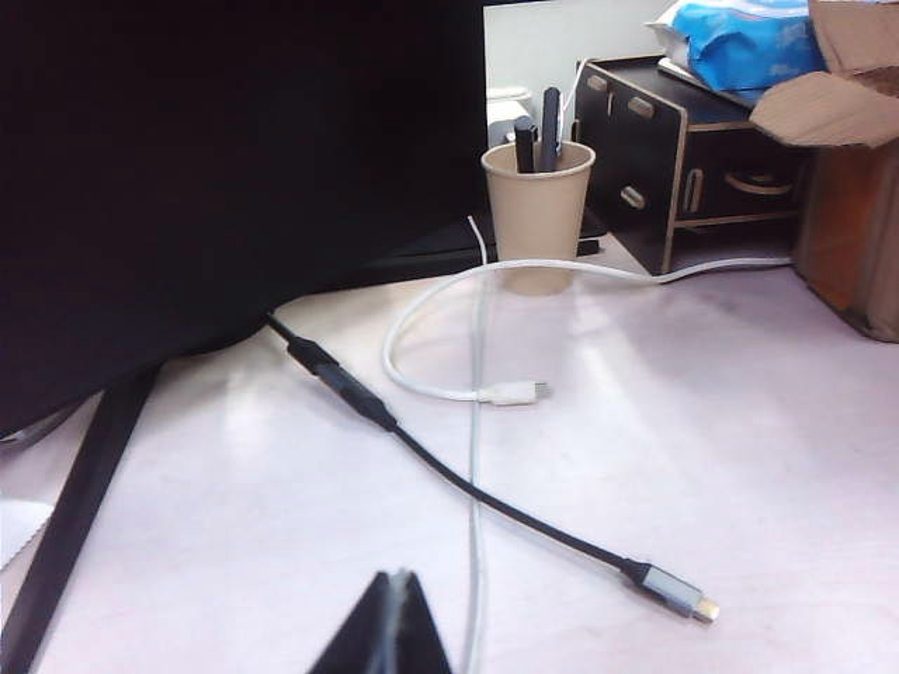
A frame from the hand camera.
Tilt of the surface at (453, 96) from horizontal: 88°
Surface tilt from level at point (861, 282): 87°
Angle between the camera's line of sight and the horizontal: 32°
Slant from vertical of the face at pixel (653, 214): 0°
